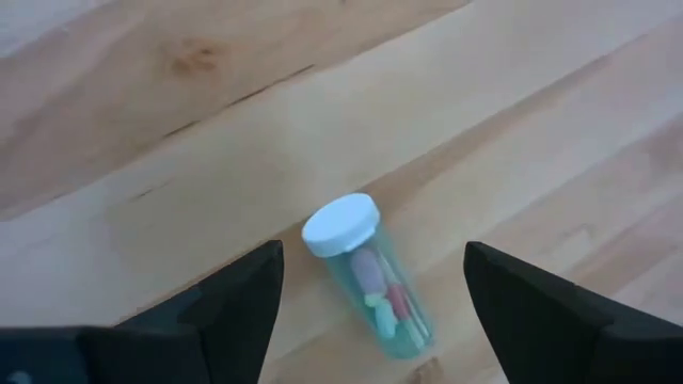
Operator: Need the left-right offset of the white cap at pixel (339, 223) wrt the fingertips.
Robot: Best guess: 1.2 cm to the left.
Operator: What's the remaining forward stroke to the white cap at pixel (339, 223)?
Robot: Roughly 0.6 cm ahead of the tips.
